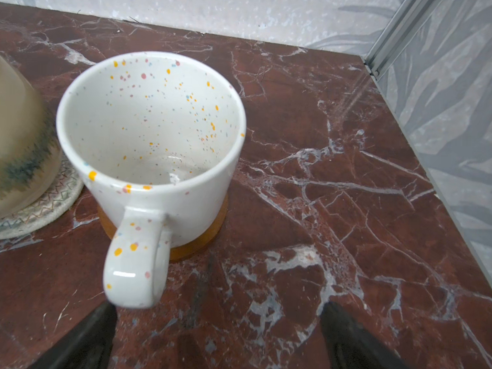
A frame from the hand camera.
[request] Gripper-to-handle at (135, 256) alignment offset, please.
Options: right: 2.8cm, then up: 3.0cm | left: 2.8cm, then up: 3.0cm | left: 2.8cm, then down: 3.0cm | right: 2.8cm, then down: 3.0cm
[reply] left: 2.8cm, then up: 3.0cm
